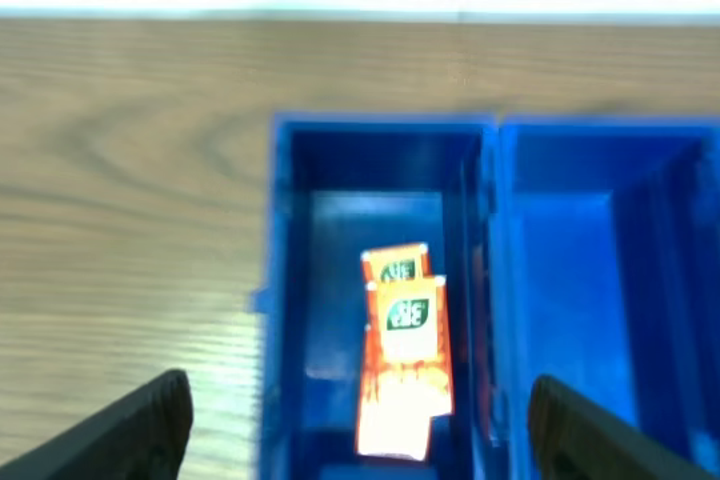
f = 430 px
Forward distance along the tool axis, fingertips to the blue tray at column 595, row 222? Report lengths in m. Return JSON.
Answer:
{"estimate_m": 0.175}
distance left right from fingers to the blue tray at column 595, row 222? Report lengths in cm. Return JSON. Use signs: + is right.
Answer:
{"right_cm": 13.6}
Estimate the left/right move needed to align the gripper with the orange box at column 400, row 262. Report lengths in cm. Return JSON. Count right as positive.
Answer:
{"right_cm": 1.8}
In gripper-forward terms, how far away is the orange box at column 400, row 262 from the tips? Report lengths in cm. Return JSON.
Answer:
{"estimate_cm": 13.2}
